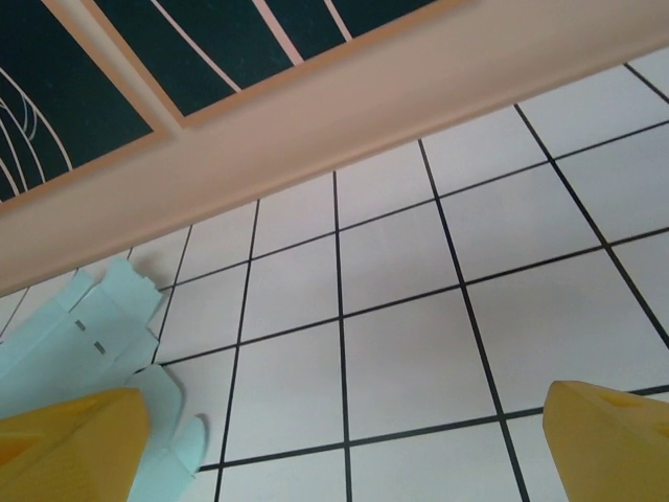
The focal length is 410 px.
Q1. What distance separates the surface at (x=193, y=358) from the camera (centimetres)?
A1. around 38.1cm

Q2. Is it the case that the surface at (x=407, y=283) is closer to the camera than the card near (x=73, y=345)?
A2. yes

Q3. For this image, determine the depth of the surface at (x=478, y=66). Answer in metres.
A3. around 0.416m

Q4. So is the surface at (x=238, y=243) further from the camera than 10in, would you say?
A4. yes

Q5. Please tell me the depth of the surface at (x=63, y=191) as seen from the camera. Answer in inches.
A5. around 20.9in

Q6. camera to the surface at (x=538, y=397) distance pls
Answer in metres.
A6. around 0.243m

